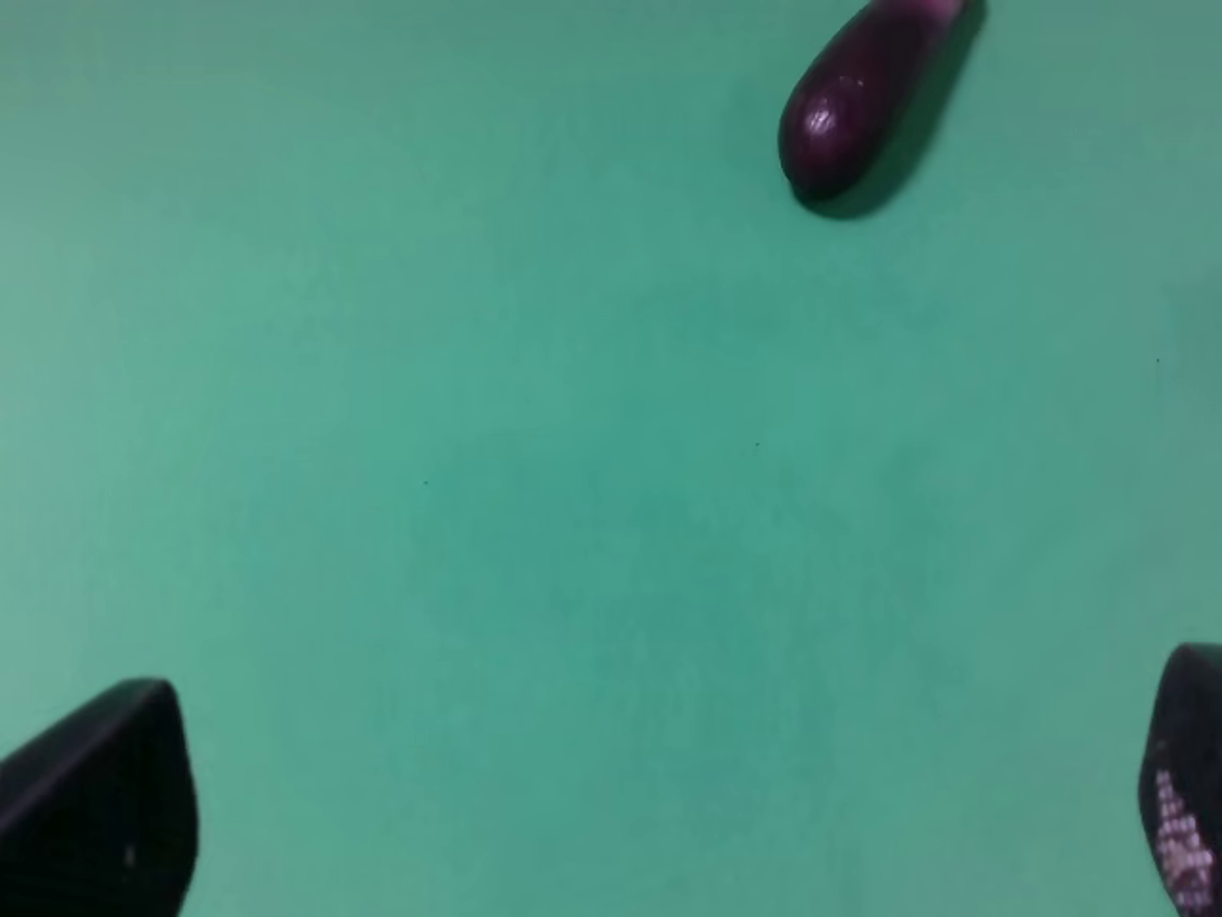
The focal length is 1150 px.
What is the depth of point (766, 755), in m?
0.339
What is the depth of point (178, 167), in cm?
43.5
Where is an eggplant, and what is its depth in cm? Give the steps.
Location: (842, 113)
Edges: (819, 55), (903, 109)
Size in pixels = sqrt((903 - 819)^2 + (109 - 55)^2) = 100 px
Actual size: about 3.5 cm
Depth = focal length * actual size / size in pixels = 1150 * 3.5 / 100 = 40.2 cm
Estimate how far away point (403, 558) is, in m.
0.371
